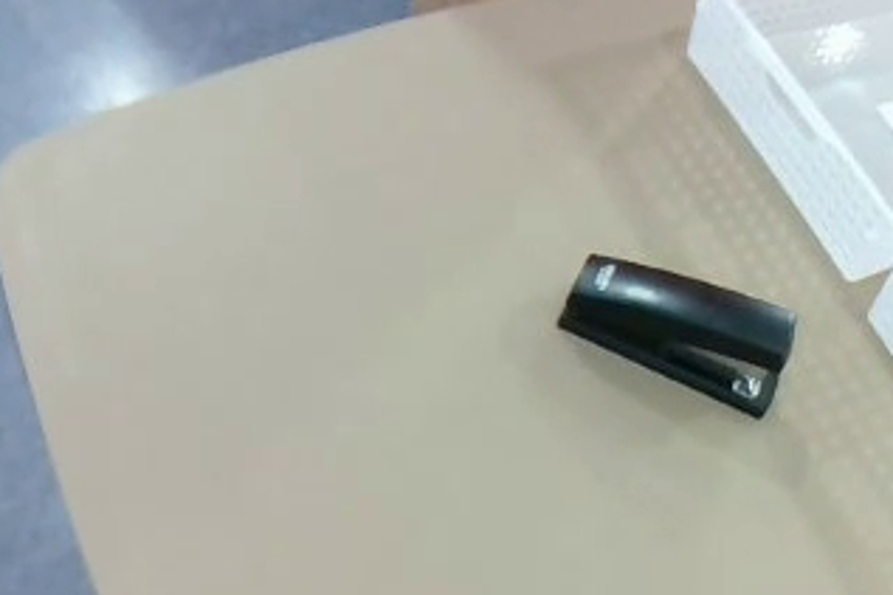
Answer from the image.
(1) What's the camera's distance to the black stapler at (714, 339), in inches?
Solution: About 20 in.
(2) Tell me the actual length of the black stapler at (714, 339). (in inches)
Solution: About 4 in.
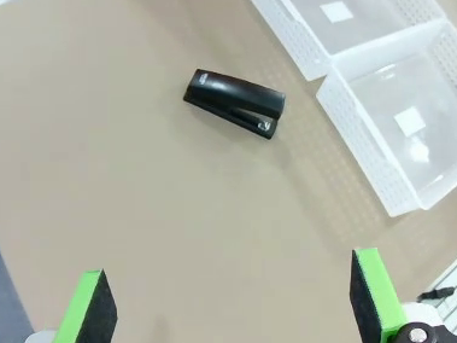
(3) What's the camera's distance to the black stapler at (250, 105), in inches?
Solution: About 20 in.
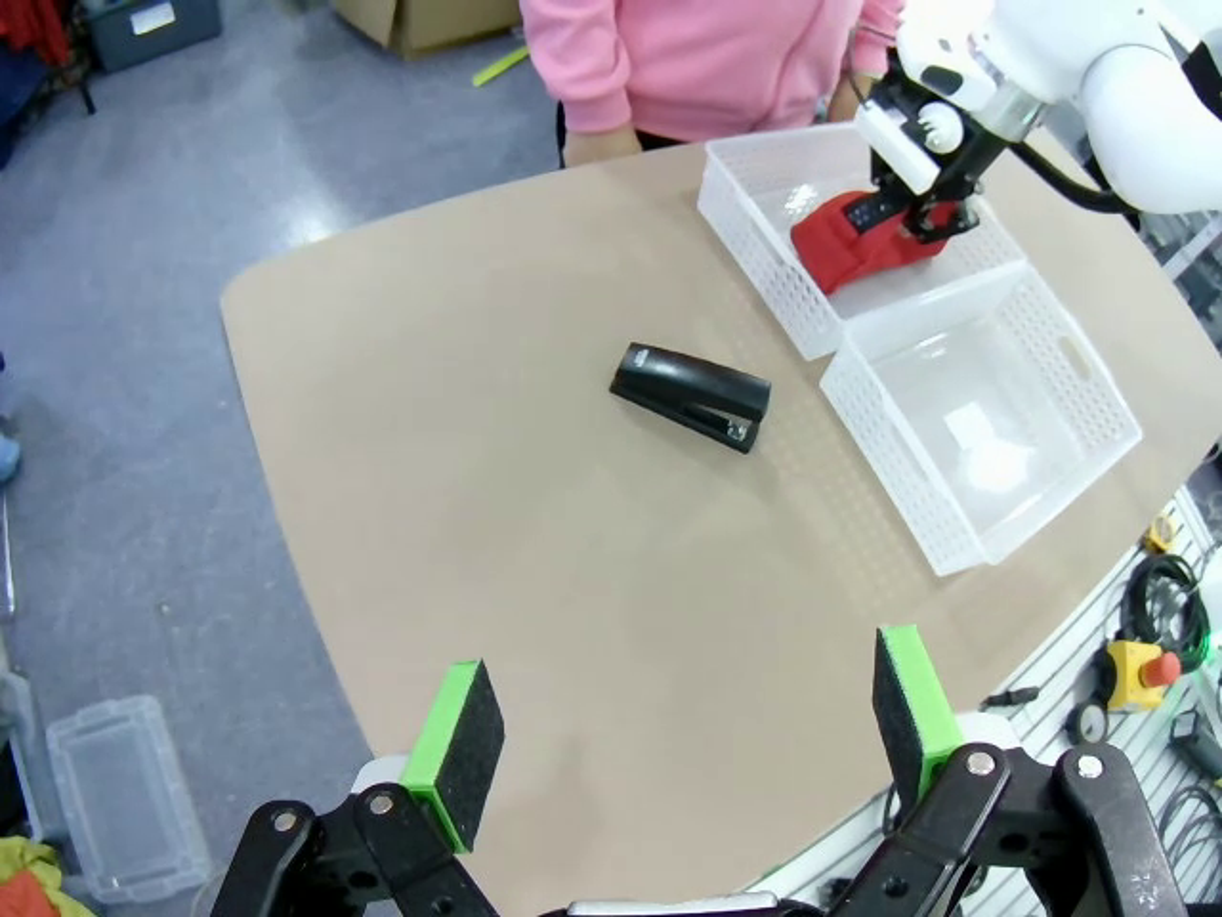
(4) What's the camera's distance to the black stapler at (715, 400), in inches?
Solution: About 20 in.
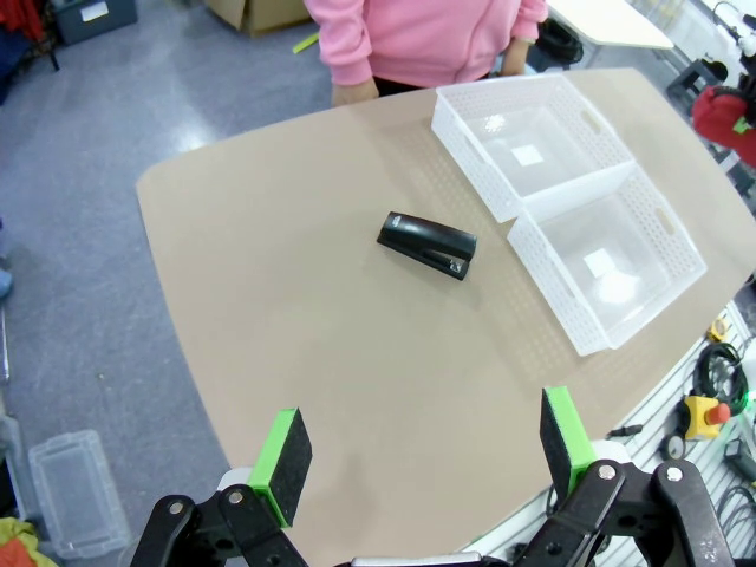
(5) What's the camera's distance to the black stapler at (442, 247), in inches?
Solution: About 20 in.
